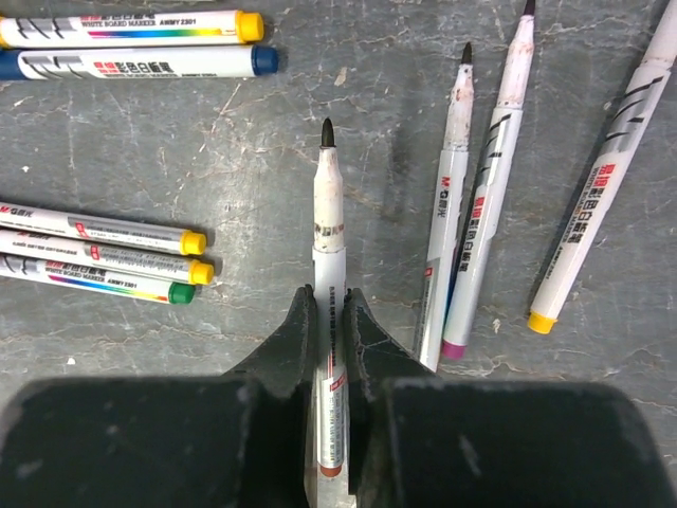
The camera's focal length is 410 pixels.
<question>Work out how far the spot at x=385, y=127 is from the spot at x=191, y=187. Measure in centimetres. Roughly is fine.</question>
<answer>8 centimetres.</answer>
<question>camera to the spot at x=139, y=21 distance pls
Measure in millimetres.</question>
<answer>147 millimetres.</answer>
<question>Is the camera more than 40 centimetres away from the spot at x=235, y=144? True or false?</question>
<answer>False.</answer>
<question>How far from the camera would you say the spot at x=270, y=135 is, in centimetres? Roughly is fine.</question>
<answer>16 centimetres.</answer>
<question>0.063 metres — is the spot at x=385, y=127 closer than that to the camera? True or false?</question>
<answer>False.</answer>
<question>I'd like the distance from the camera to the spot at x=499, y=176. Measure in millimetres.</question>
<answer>148 millimetres.</answer>
